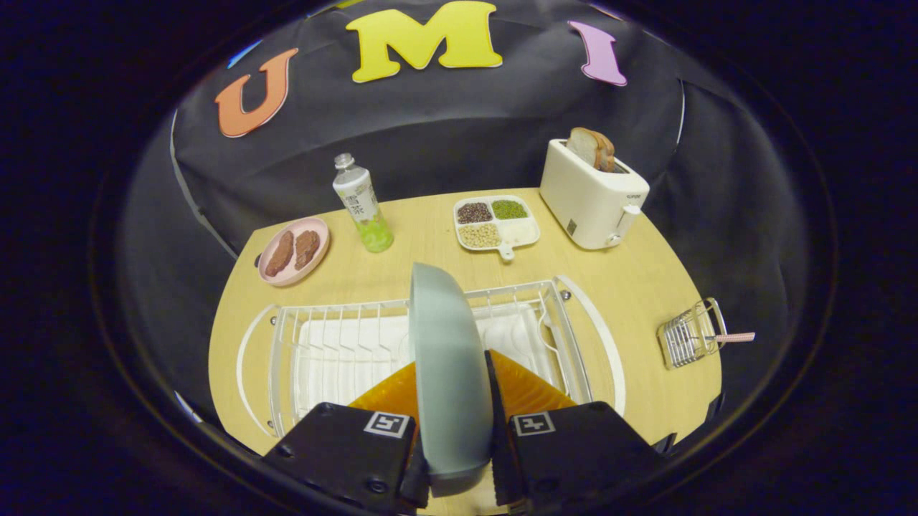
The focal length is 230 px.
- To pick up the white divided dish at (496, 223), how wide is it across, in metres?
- 0.174 m.
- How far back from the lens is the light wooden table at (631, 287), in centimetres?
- 37.4 cm.
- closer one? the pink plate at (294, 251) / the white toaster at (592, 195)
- The white toaster.
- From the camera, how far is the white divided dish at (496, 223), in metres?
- 0.470 m.
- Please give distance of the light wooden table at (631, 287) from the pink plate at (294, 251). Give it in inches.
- 29.0 in.
